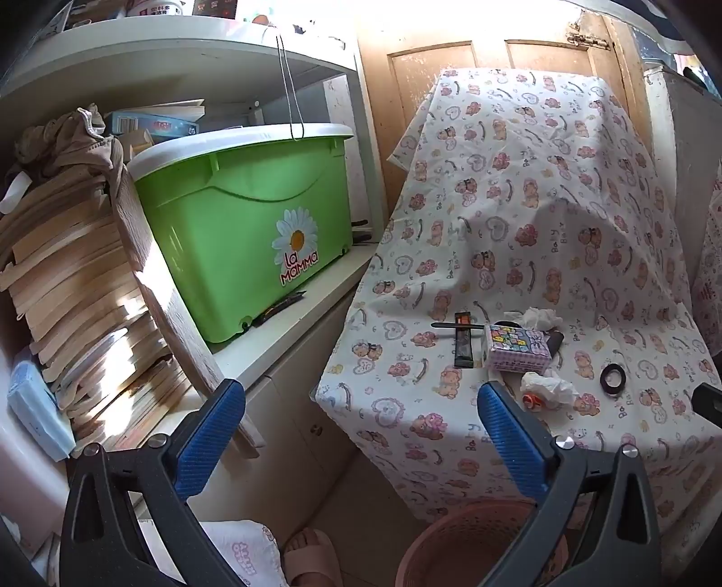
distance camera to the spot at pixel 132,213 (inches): 7.7
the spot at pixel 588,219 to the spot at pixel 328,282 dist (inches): 17.0
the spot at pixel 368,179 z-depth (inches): 22.3
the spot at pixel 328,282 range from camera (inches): 19.4
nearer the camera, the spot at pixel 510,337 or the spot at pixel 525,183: spot at pixel 510,337
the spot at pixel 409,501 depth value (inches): 14.4
